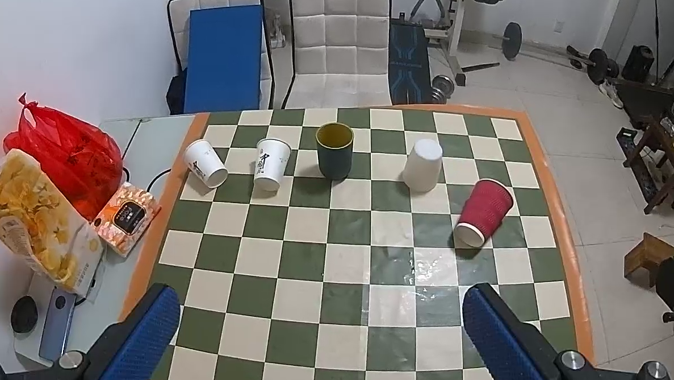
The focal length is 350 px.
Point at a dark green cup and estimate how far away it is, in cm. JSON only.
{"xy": [335, 149], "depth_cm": 62.4}
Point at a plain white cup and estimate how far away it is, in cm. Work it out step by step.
Pixel: (423, 165)
Edges: (414, 193), (433, 138)
Apparent size = sqrt((433 - 414)**2 + (193 - 138)**2) = 58 px
Physical size ~ 11.5 cm
Depth = focal length * physical size / apparent size = 350 * 11.5 / 58 = 69.4 cm
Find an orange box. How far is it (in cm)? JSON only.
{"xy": [125, 218], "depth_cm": 60.7}
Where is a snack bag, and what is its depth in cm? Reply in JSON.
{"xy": [33, 223], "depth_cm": 43.4}
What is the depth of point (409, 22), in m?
2.16
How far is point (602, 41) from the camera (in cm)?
210.7
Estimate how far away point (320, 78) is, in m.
1.41
